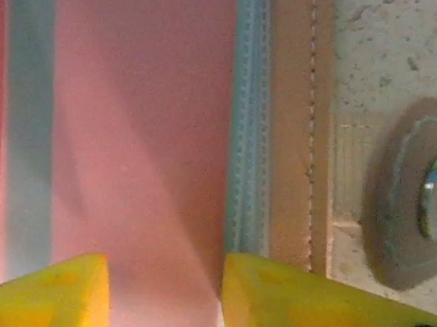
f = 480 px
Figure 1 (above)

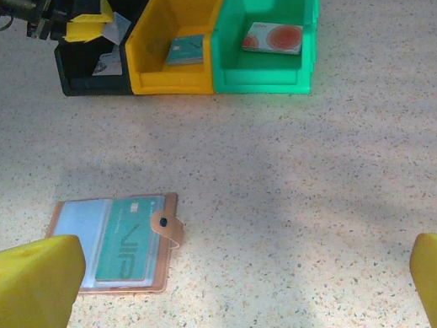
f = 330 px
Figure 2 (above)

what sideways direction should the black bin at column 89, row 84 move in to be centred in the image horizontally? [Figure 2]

right

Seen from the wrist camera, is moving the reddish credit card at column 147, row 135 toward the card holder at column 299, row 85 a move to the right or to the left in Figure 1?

right

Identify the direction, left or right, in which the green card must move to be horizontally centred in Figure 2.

right

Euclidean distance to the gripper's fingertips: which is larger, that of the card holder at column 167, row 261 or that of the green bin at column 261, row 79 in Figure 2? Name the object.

the green bin

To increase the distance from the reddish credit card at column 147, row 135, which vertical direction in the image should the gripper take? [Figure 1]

down

